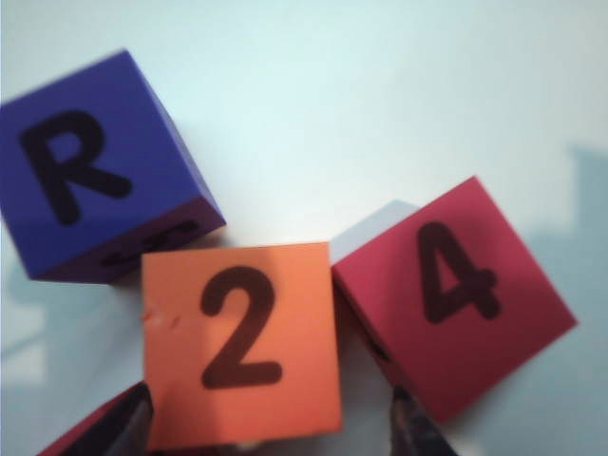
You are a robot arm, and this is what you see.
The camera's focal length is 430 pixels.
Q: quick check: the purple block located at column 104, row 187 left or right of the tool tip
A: left
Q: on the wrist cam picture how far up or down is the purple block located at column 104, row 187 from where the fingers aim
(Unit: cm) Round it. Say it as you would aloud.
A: up three centimetres
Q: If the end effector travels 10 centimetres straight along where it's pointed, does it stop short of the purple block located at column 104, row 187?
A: no
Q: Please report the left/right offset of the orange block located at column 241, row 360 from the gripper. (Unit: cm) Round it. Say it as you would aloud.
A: left one centimetre
